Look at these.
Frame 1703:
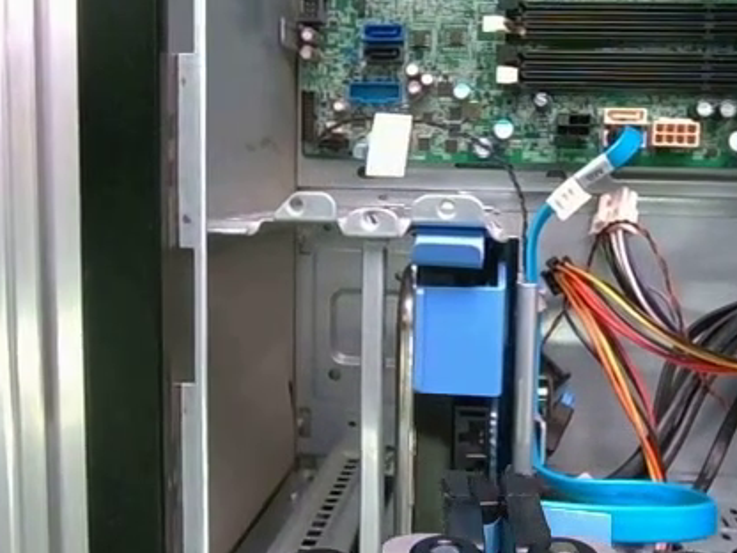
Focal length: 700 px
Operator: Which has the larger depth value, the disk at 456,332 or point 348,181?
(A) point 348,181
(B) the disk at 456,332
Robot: A
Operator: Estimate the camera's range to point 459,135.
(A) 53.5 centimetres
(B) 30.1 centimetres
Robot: B
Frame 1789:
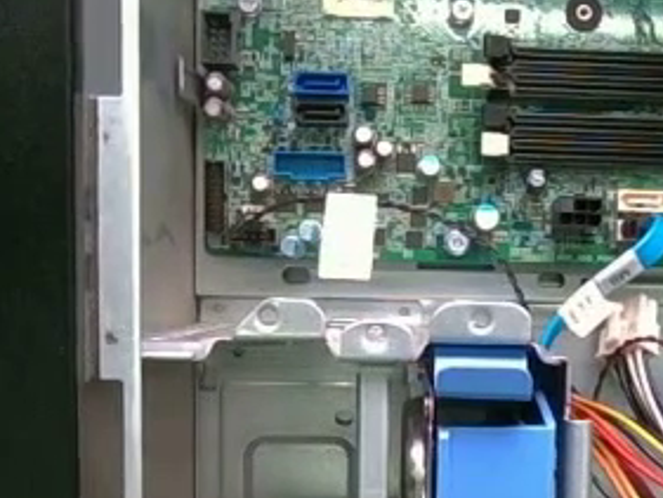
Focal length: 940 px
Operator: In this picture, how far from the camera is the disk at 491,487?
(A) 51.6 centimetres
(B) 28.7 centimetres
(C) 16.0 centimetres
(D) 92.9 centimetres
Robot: C
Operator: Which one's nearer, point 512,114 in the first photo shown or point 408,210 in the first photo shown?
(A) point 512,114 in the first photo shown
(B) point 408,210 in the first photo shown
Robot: B
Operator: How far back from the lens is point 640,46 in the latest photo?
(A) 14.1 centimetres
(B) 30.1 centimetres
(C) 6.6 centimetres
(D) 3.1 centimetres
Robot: B
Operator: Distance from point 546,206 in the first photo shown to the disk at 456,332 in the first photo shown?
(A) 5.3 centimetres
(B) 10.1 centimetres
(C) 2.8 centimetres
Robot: B
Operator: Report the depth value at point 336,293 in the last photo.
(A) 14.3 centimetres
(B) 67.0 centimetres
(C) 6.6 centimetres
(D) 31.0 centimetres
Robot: D
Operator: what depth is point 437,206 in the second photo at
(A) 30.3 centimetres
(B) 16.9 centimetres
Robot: A
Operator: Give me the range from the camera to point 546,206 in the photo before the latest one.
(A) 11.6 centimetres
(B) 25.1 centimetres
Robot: B
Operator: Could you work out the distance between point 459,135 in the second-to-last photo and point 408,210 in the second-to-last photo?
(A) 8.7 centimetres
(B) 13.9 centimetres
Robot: B
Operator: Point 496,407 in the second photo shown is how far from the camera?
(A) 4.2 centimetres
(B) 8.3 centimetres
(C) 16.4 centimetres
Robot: C
